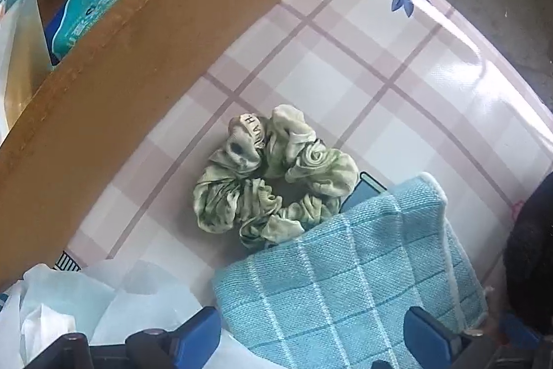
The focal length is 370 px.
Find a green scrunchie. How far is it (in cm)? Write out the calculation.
Location: (260, 149)
Endpoints: (242, 242), (308, 125)
Size in the image = sqrt((308 - 242)^2 + (242 - 125)^2) = 134 px
True size ≈ 7.3 cm
Depth = focal length * true size / size in the image = 370 * 7.3 / 134 = 20.2 cm
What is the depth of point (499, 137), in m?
0.245
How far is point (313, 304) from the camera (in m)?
0.203
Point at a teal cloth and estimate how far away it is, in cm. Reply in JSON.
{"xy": [318, 304], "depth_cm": 20.4}
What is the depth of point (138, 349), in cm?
8.1
